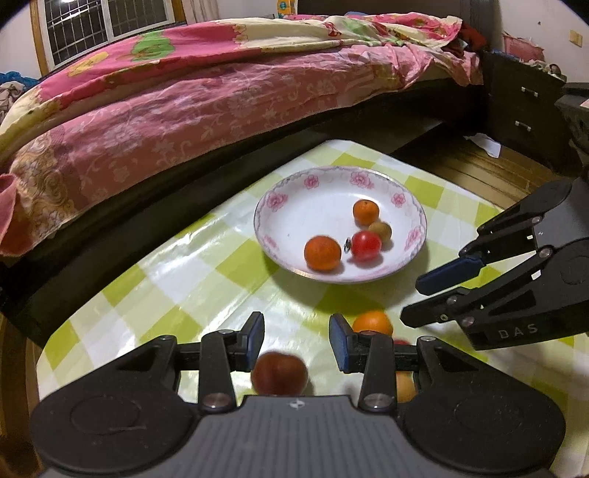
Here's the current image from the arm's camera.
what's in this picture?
A gripper's black jaws reach over a checked tablecloth with a floral dish and several round fruit-like items, next to a bed with pink bedding and another black gripper on the right.
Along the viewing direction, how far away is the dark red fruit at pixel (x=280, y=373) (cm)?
16.9
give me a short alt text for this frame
Two black grippers over a checked cloth with fruit and a floral dish beside a bed.
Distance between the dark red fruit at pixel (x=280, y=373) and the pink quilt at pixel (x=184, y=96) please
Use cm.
31.6
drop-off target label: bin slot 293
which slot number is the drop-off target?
bin slot 293
